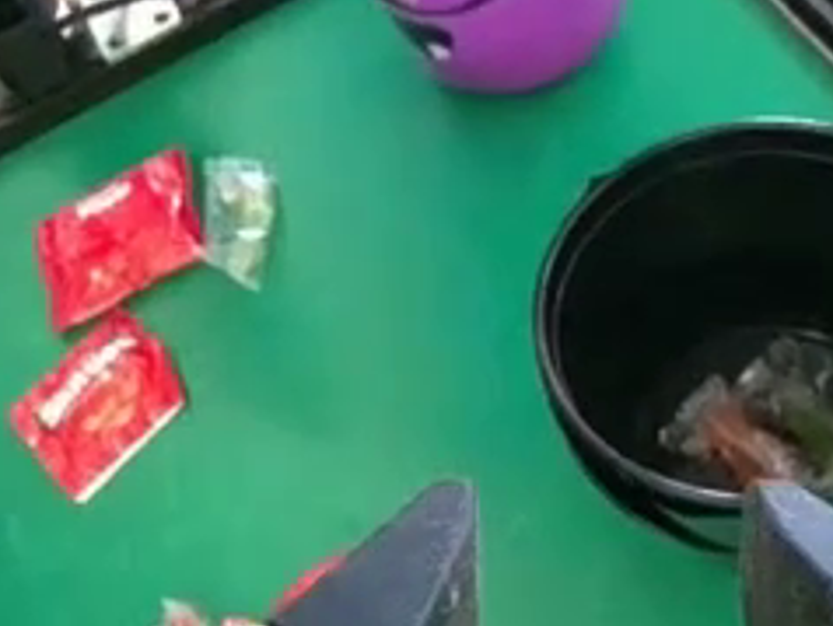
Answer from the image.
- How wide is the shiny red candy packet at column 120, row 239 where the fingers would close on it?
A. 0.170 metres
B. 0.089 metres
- B. 0.089 metres
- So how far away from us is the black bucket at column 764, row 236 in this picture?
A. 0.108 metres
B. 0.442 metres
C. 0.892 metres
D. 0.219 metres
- B. 0.442 metres
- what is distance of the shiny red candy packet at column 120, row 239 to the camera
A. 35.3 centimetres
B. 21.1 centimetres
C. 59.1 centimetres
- C. 59.1 centimetres
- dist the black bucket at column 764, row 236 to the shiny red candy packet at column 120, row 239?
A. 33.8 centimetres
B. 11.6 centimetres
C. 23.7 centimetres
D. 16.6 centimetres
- A. 33.8 centimetres
